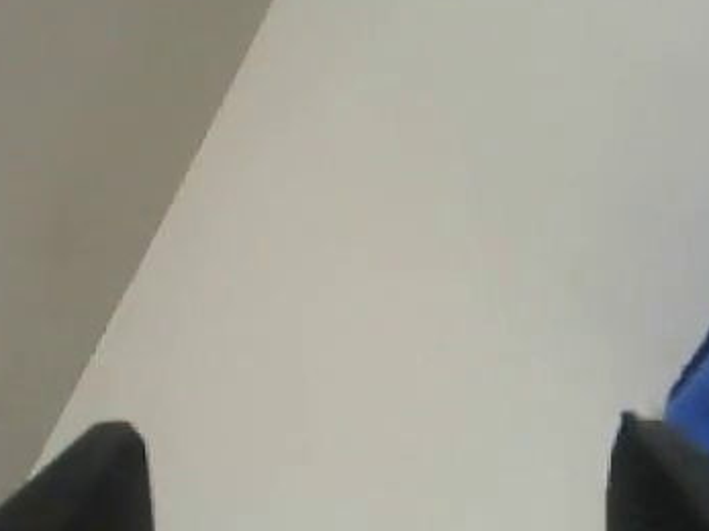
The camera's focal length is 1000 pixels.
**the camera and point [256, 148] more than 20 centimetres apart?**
Yes

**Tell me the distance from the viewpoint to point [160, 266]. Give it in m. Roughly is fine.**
Around 0.39 metres

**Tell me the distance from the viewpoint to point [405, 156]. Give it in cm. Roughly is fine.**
Around 28 centimetres

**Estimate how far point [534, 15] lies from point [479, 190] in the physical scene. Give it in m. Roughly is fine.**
Around 0.05 metres

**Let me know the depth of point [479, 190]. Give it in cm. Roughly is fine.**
Around 25 centimetres

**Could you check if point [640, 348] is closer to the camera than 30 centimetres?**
Yes

